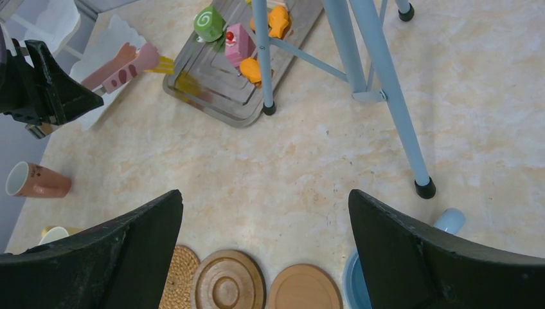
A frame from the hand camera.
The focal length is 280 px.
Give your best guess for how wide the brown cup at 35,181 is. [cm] Approximately 6.3 cm.
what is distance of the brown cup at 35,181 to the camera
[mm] Approximately 538 mm.
